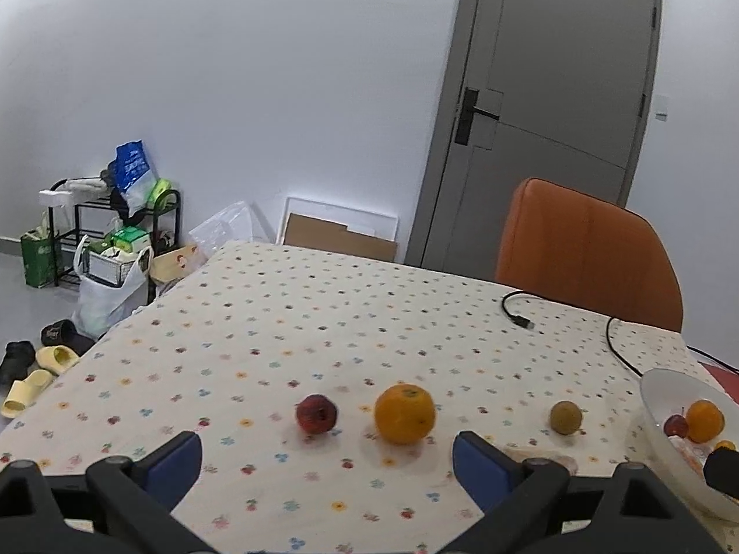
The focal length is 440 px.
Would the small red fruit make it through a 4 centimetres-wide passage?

Yes.

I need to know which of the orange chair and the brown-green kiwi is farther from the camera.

The orange chair.

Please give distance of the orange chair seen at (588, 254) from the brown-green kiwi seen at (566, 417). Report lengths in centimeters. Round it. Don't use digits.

Fifty-five centimetres.

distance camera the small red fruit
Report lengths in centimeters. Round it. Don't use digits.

Twenty-five centimetres.

